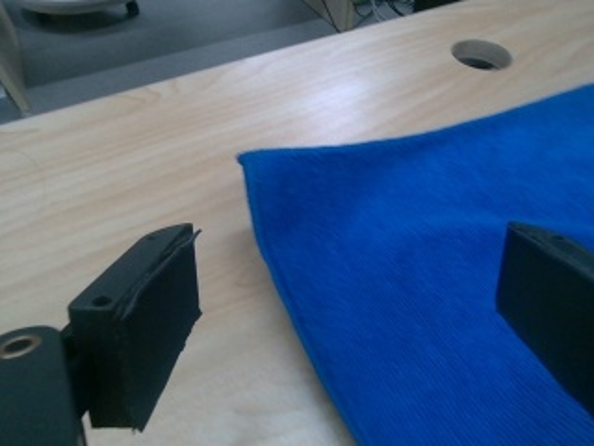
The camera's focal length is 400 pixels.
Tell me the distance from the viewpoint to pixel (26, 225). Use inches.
approximately 8.5 inches
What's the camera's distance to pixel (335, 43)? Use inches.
approximately 13.4 inches
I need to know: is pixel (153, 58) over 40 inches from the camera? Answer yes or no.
yes
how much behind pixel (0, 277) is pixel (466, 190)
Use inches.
approximately 1.3 inches
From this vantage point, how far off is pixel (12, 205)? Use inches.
approximately 8.9 inches
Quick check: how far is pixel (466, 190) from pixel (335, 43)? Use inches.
approximately 7.3 inches
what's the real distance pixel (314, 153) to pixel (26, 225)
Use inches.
approximately 6.2 inches
